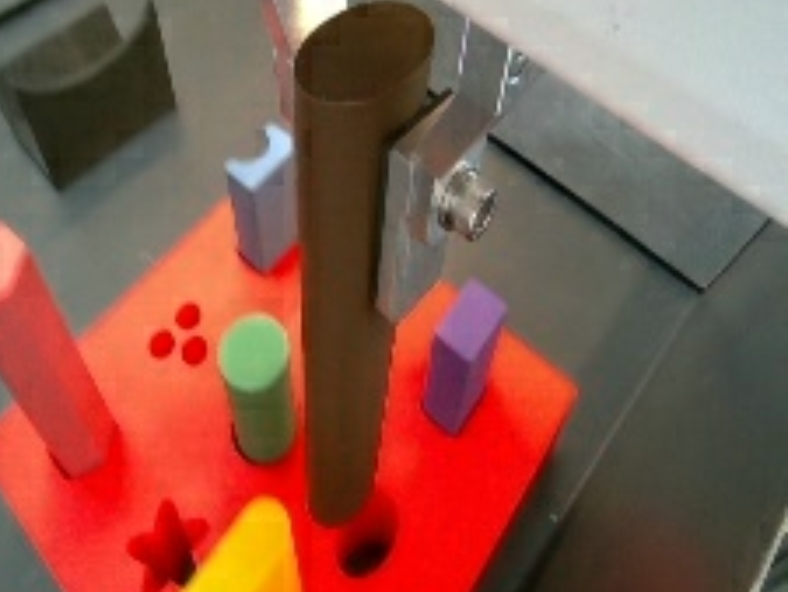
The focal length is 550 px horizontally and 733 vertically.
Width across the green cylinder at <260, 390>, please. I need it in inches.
The green cylinder at <260, 390>: about 1.1 in.
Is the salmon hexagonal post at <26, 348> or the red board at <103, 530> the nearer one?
The closer one is the salmon hexagonal post.
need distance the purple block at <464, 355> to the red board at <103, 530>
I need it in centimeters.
Looks like 18.2 cm.
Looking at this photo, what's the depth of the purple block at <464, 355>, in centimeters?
The purple block at <464, 355> sits about 24.2 cm away.
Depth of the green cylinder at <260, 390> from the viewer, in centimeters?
Around 23.9 cm.
